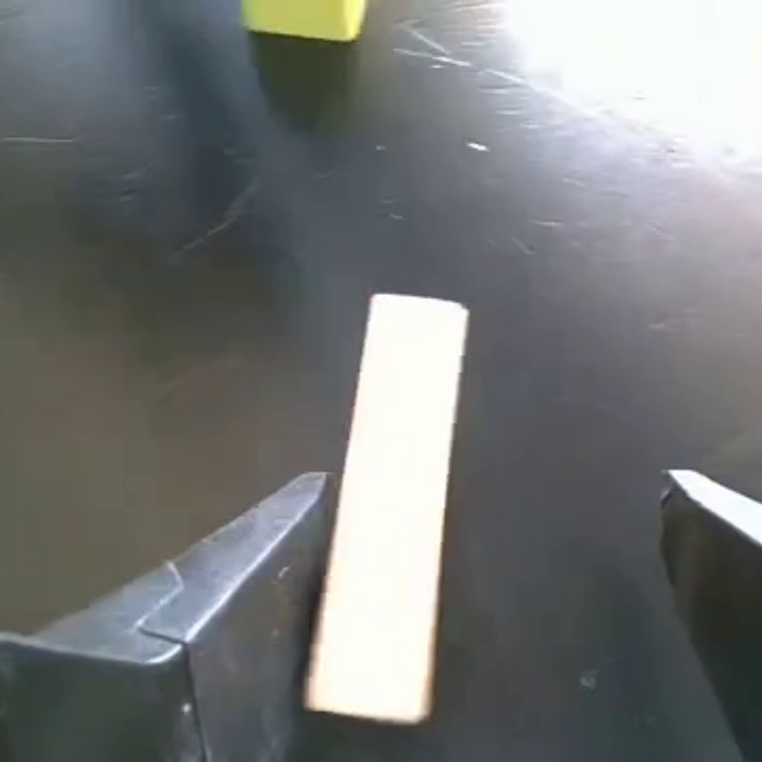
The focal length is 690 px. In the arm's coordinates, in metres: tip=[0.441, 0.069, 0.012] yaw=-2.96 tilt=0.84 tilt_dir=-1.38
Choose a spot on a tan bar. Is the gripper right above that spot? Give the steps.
Tan bar: pixel (392, 498)
Spot straight below the gripper: (499, 526)
Gap right in the picture ≈ -0.017 m
Gap up in the picture ≈ -0.004 m
Picture right, in the arm's axes = (cos(yaw), sin(yaw)) = (cos(-2.96), sin(-2.96)) = (-0.984, -0.181)
Picture up, in the arm's axes = (-sin(yaw), cos(yaw)) = (0.181, -0.984)
Move = gap right × picture right + gap up × picture up = -0.017 × (-0.984, -0.181) + (-0.004) × (0.181, -0.984) = (0.016, 0.007) m
Goal = tip + move = (0.441, 0.069) + (0.016, 0.007) = (0.457, 0.076) m
Distance to move = √(0.016² + 0.007²) = 0.017 m
Lined up (within 0.02 m)? 0.017 < 0.02, so yes
